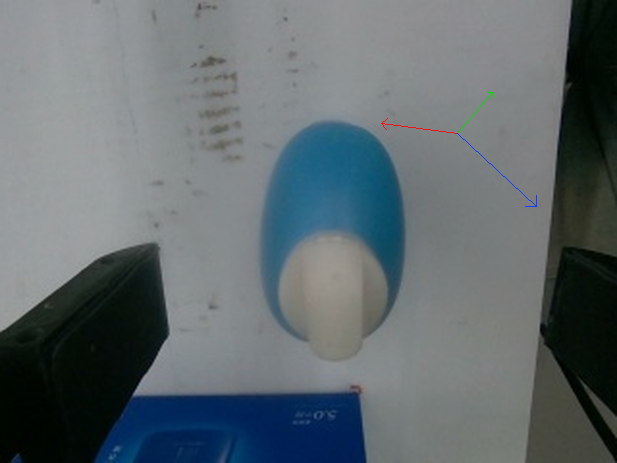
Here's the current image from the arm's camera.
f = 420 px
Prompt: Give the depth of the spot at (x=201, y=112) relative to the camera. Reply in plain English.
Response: The photo places the spot at (x=201, y=112) at a depth of 0.295 m.

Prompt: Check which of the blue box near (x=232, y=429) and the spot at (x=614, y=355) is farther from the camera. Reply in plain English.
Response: Comparing the blue box near (x=232, y=429) with the spot at (x=614, y=355), the object at greater depth is the blue box near (x=232, y=429).

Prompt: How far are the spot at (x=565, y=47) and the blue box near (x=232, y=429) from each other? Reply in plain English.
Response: The distance separating the spot at (x=565, y=47) and the blue box near (x=232, y=429) is roughly 0.355 m.

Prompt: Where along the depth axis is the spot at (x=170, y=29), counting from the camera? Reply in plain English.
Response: The spot at (x=170, y=29) lies at roughly 0.282 m from the camera.

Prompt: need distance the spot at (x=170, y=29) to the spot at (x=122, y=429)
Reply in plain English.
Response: Taking depth into account, the spot at (x=170, y=29) and the spot at (x=122, y=429) are 0.291 m apart.

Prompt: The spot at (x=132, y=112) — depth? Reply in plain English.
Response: The z-distance from the camera to the spot at (x=132, y=112) is 0.297 m.

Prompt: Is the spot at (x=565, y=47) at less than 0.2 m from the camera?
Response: No

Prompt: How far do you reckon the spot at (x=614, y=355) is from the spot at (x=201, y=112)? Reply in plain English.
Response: The distance of the spot at (x=614, y=355) from the spot at (x=201, y=112) is about 0.277 m.

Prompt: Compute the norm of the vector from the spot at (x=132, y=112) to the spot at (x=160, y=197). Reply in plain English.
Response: Measured point to point, the spot at (x=132, y=112) and the spot at (x=160, y=197) are 0.063 m apart.

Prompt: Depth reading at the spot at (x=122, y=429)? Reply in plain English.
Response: Seen from the camera, the spot at (x=122, y=429) lies at a depth of 0.315 m.

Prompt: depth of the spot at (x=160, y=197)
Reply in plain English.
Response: The spot at (x=160, y=197) sits 0.311 m from the camera.

